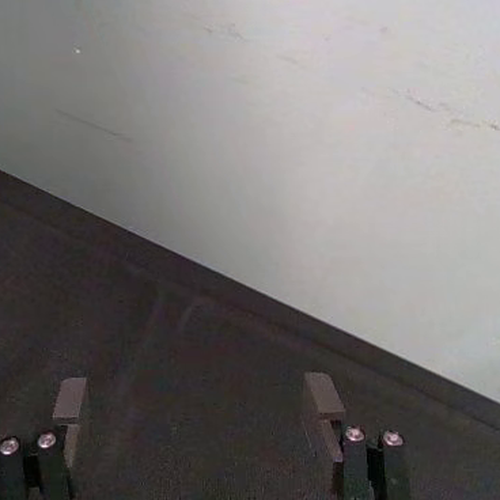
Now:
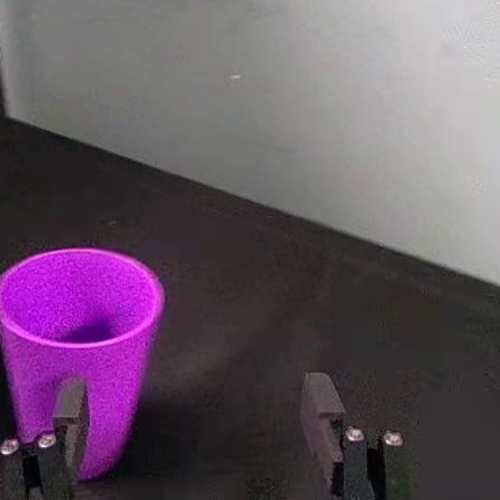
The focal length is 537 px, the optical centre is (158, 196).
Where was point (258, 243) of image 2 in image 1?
[81, 268]
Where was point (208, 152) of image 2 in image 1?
[39, 129]
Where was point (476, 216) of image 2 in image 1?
[295, 225]
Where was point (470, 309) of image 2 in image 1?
[292, 352]
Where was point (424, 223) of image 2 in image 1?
[249, 227]
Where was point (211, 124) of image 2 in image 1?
[45, 98]
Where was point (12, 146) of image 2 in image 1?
out of view
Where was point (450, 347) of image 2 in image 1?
[271, 401]
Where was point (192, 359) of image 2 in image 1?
out of view
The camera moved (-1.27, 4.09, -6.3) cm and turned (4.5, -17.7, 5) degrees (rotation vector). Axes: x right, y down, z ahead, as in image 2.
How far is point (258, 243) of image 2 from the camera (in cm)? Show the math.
Same point in image 1: (81, 268)
Lens distortion: small
With the camera's turn undone = (81, 268) rotated by (-4.5, 17.7, -5) degrees = (257, 312)
Shift in y = 312 - 243 = 69 px
Pixels from centre = 312 - 196 = 116 px
Depth = (focal length * move down - pixels from centre * move ahead) / shift = (537 * 4.09 - 116 * (-6.3)) / 69 = (2196.33 - (-730.8)) / 69 = 2927.13 / 69 = 42.4 cm
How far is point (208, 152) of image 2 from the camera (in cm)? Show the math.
Same point in image 1: (39, 129)
Lens distortion: small
With the camera's turn undone = (39, 129) rotated by (-4.5, 17.7, -5) degrees = (204, 176)
Shift in y = 176 - 152 = 24 px
Pixels from centre = 176 - 196 = -20 px
Depth = (focal length * move down - pixels from centre * move ahead) / shift = (537 * 4.09 - (-20) * (-6.3)) / 24 = (2196.33 - 126) / 24 = 2070.33 / 24 = 86.3 cm
